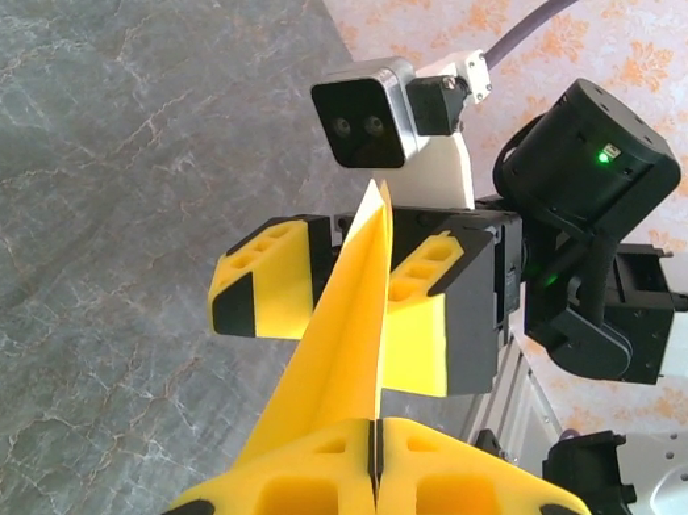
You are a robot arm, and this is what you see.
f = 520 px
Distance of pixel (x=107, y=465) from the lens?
24.0 cm.
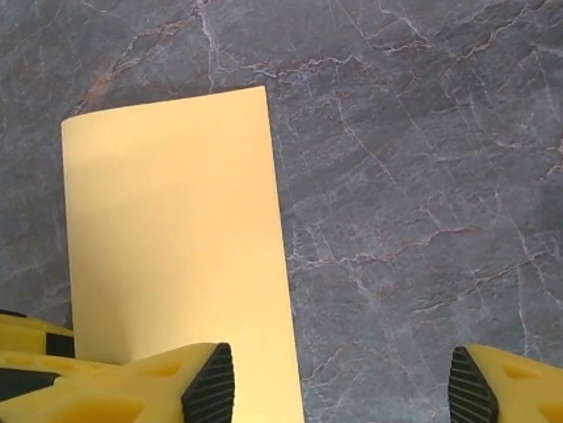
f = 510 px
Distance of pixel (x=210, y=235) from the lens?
20.1 cm.
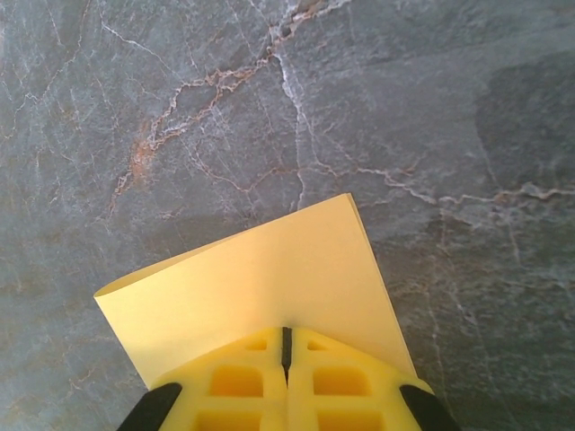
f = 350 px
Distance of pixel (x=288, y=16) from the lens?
7.6 cm.
